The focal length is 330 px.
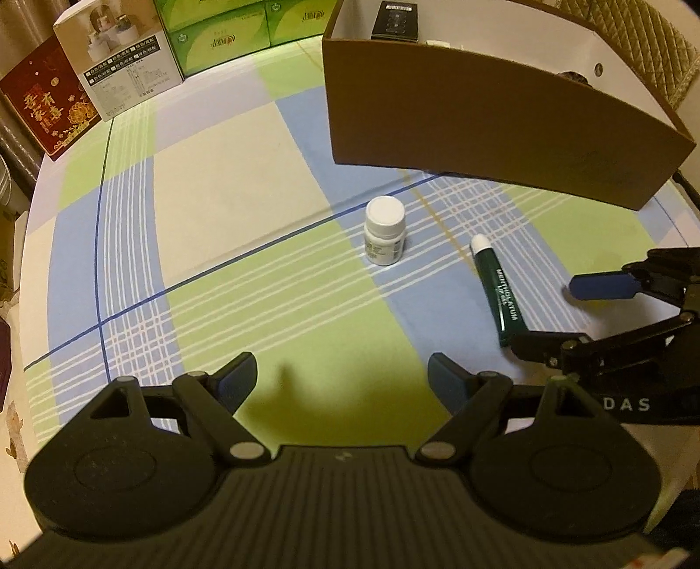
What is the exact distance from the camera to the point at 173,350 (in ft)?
0.674

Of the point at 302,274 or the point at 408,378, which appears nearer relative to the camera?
the point at 408,378

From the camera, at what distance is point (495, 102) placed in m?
0.182

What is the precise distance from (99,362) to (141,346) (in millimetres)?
47

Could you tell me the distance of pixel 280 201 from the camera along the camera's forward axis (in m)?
0.255

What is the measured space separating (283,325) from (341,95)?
162mm

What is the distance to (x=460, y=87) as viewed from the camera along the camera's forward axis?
17.9 cm

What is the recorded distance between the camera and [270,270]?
230mm

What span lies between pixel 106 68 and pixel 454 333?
48.8 centimetres

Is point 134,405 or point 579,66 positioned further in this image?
point 579,66

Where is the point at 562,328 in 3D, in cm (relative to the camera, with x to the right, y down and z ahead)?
(16.1, 3.7, 19.8)

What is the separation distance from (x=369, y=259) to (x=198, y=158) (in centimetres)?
19.7

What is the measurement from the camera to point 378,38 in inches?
9.28

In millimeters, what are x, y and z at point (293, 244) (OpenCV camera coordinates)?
(-36, -24, 238)

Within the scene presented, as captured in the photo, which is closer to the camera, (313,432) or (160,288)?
(313,432)

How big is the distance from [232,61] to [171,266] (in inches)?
12.80

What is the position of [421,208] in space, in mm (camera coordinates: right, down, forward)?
(62, -55, 249)

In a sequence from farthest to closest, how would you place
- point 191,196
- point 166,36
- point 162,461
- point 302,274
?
point 166,36 > point 191,196 > point 302,274 > point 162,461

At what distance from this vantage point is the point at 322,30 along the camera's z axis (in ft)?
1.243

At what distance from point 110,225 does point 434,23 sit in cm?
44.2

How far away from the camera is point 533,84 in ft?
0.525

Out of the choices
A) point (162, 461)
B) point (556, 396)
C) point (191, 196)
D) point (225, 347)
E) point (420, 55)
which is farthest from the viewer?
point (191, 196)

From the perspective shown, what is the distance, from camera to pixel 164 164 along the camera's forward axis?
28.3cm
